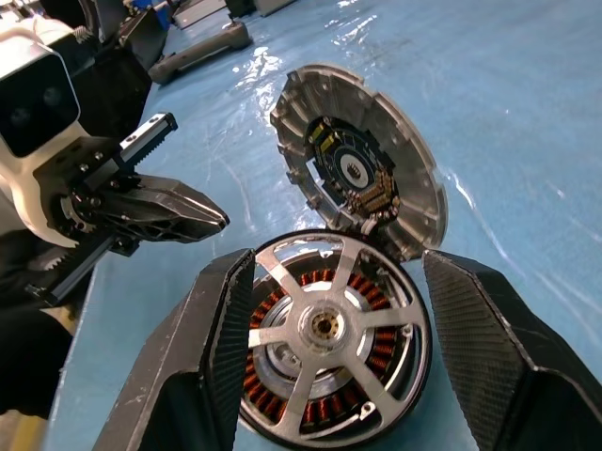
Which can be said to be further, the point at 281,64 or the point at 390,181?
the point at 281,64

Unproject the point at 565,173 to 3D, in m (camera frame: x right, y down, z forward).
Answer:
(0.153, -0.030, 0.206)

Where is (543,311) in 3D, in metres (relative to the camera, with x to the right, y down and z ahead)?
(0.111, 0.038, 0.163)

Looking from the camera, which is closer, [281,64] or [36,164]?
[36,164]

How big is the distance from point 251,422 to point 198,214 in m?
0.091

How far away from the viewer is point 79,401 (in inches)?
9.42

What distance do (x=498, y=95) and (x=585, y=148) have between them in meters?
0.081

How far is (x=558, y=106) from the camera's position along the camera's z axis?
9.37 inches

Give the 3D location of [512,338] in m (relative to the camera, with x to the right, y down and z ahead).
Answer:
(0.038, 0.020, 0.063)

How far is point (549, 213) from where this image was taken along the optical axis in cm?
19.4

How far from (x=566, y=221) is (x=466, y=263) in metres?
0.142

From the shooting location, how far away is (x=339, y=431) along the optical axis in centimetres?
13.7

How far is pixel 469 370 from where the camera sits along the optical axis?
0.077 meters

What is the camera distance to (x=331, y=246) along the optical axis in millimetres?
188

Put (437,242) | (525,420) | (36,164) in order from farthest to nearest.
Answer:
(36,164) > (437,242) > (525,420)

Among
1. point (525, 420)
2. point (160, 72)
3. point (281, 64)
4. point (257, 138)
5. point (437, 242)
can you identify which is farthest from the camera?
point (160, 72)

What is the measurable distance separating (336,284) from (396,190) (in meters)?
0.059

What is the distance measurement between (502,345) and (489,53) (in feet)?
1.050

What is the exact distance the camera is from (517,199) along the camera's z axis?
0.208 meters

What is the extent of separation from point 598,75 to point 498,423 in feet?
0.895

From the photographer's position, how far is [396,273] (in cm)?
16.4

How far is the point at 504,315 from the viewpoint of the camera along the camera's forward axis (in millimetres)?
68
